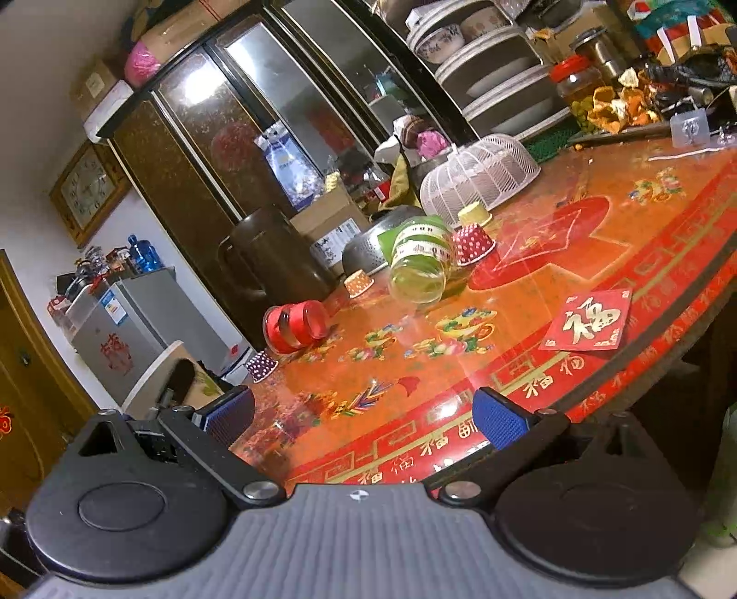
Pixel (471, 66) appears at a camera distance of 52 cm.
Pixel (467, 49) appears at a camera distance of 48 cm.
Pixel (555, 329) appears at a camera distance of 18 cm.
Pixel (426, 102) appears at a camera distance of 121 cm.
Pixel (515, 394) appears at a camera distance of 16 cm.
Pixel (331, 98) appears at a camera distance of 121 cm.
